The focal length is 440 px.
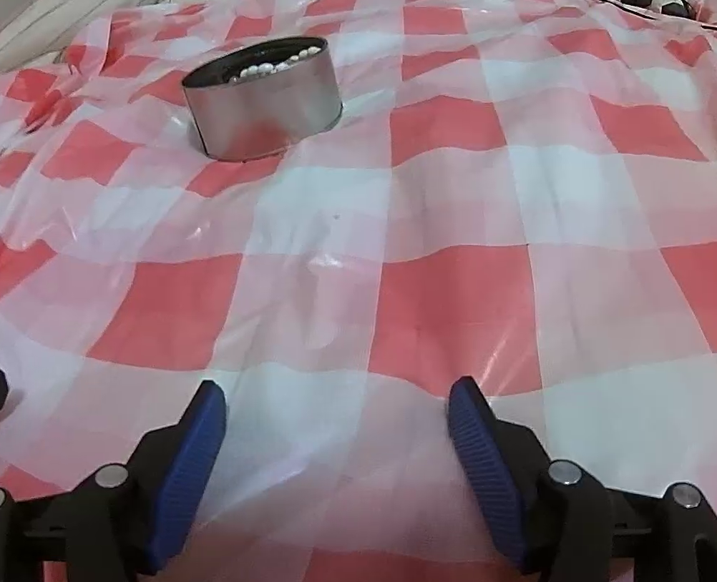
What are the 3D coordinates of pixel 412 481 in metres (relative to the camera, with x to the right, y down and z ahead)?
(0.014, 0.050, 0.107)

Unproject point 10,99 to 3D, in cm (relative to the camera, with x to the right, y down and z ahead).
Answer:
(-41.8, -23.1, 36.9)

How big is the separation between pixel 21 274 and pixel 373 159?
193 mm

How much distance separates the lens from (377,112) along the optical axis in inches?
8.99

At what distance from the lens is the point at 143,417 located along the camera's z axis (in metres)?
0.130

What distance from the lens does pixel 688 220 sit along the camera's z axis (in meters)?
0.143

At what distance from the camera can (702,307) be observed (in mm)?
118

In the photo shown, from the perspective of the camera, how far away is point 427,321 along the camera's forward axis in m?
0.142

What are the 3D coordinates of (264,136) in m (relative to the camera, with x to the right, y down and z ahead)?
(-0.053, -0.088, 0.238)

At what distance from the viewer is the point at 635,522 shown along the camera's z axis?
66 millimetres

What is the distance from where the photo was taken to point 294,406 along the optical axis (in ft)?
0.418

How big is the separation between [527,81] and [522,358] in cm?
17.8

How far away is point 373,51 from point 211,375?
0.289 m

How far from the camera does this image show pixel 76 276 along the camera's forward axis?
18.2cm

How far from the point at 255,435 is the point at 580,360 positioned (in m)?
0.100

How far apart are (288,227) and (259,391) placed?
7.5 cm

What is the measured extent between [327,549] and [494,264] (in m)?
0.106

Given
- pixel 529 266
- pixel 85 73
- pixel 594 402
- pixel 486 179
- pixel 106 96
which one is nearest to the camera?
pixel 594 402

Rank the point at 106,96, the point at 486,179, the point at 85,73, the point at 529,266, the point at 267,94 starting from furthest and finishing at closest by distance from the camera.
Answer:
1. the point at 85,73
2. the point at 106,96
3. the point at 267,94
4. the point at 486,179
5. the point at 529,266

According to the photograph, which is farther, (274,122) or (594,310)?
(274,122)

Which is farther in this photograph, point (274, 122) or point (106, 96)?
point (106, 96)

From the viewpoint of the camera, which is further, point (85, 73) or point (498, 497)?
point (85, 73)

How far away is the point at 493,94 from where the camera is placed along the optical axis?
0.218 m
